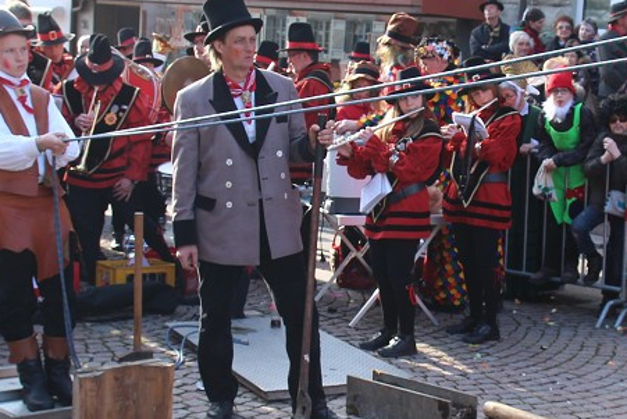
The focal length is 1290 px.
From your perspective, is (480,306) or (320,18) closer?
(480,306)

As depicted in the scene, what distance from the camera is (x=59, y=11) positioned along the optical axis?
22331 mm

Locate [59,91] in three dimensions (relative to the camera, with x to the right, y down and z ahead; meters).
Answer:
(-1.82, -0.85, 9.58)

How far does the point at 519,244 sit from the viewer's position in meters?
9.71

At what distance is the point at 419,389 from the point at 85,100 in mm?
4015

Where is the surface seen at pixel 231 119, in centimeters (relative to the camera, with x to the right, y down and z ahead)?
(-37, -41, 595)

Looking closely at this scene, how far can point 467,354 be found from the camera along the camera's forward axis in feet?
26.0

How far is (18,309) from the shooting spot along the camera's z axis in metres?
6.50

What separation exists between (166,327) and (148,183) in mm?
1671

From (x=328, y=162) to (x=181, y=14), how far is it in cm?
1068

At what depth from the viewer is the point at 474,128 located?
27.3ft

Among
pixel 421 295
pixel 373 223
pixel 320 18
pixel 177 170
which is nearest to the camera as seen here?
pixel 177 170

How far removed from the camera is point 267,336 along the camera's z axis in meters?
8.01

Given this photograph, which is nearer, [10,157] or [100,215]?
[10,157]

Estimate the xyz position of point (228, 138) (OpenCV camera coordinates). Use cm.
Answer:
(-40, -34, 632)

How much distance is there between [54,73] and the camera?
9879 mm

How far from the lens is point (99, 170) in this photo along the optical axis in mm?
8948

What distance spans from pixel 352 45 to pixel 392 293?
9.32m

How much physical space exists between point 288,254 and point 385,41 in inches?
86.1

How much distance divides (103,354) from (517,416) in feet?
9.01

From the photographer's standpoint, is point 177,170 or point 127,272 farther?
point 127,272

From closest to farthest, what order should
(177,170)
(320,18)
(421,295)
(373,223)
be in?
(177,170) → (373,223) → (421,295) → (320,18)

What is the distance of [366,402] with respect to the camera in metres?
6.46
